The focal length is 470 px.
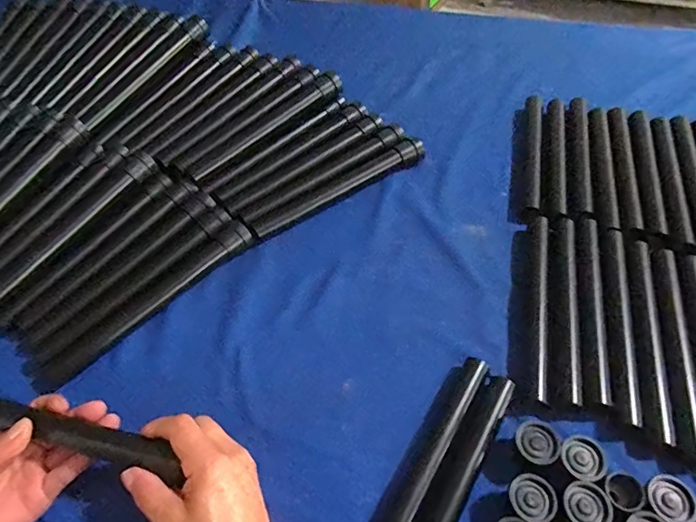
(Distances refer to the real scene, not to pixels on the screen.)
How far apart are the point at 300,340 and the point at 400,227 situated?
0.185m

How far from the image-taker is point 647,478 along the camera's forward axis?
1.246 ft

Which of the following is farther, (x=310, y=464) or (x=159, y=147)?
(x=159, y=147)

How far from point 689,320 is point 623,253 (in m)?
0.089

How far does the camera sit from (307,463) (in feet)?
1.388

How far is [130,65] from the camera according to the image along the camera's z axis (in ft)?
2.178

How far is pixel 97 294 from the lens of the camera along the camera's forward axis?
0.507 m

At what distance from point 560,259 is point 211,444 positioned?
39.2cm

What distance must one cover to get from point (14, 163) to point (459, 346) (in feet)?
1.774

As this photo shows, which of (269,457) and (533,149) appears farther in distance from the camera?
(533,149)

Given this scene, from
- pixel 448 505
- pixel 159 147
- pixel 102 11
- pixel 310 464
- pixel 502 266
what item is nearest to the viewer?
pixel 448 505

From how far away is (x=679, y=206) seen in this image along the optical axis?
54.3 centimetres

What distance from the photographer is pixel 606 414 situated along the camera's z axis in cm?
41.6

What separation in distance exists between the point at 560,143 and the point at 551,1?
1.689m

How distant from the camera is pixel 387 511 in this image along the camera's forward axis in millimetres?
389

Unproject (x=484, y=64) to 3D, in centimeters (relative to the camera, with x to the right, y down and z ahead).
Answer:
(21.5, -30.9, 74.0)

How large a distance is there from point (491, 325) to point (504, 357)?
0.037 m

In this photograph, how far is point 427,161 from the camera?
63.0 centimetres

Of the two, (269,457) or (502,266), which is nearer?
(269,457)

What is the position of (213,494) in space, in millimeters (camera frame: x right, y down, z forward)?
(-94, 162, 328)

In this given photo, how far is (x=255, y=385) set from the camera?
0.461 m

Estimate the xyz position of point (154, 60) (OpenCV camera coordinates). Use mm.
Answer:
(-277, -287, 675)

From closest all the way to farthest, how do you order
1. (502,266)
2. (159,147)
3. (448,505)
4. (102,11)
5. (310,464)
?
1. (448,505)
2. (310,464)
3. (502,266)
4. (159,147)
5. (102,11)
